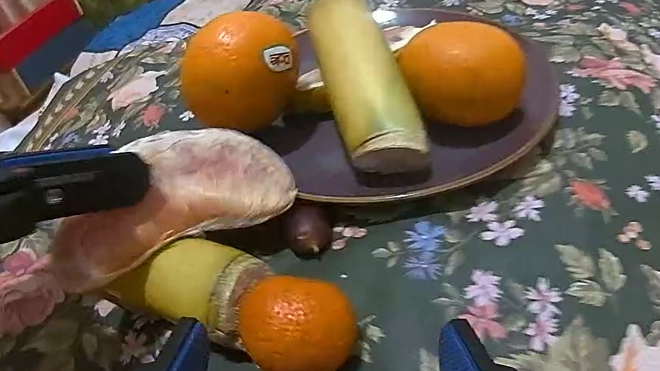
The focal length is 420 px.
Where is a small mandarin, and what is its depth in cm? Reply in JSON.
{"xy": [297, 327], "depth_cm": 11.8}
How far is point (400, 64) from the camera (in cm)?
19.2
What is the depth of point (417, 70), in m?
0.183
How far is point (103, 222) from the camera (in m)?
0.133
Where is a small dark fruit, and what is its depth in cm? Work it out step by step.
Pixel: (308, 230)
Edges: (287, 212), (329, 248)
Apparent size = √((329 − 287)² + (248 − 212)²) = 55 px
Real size ≈ 2.3 cm
Distance from the camera = focal length × real size ÷ apparent size = 420 × 2.3 ÷ 55 = 17.6 cm
